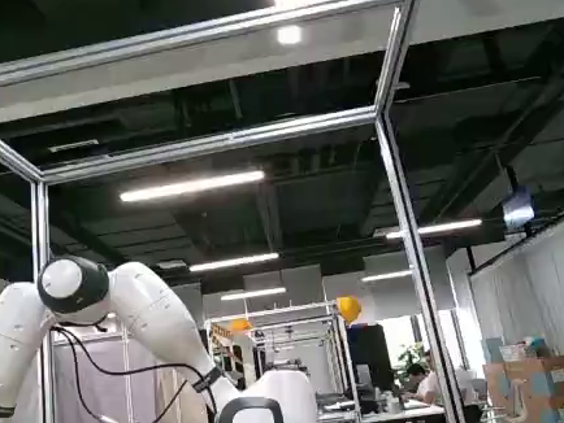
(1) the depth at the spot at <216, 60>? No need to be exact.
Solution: 277 cm
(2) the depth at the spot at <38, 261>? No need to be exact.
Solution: 152 cm
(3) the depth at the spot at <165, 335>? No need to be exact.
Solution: 83 cm
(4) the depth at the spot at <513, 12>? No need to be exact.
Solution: 285 cm
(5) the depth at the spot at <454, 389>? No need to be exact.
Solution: 135 cm
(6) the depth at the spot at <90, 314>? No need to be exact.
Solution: 87 cm
